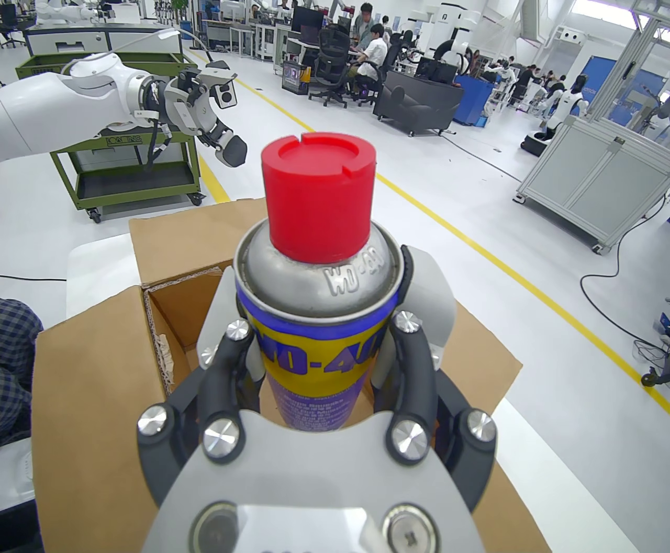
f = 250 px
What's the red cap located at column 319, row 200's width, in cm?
That'd be about 3.0 cm.
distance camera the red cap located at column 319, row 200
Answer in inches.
Close to 2.5 in.
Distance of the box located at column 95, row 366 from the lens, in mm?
221 mm or so.
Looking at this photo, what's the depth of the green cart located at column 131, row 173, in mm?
About 1431 mm.
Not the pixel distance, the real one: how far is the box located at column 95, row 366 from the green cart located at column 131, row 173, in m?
About 1.653 m apart.
